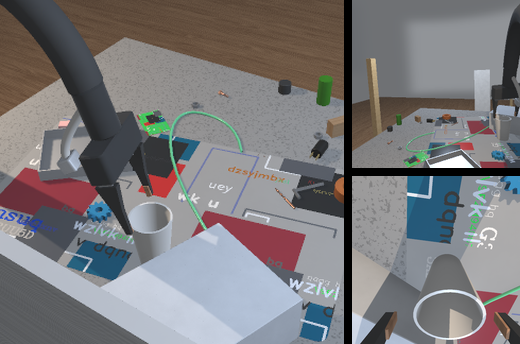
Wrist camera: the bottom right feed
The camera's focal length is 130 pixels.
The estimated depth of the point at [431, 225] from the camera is 18.1 centimetres.
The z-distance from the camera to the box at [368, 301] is 15.9 centimetres.
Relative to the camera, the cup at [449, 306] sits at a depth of 17.4 centimetres.
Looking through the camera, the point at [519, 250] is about 19.1 centimetres away.
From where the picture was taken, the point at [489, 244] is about 18.9 centimetres away.
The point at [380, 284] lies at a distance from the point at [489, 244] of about 17.0 centimetres.
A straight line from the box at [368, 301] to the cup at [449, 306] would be 10.2 centimetres long.
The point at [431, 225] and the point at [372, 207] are 8.3 centimetres apart.
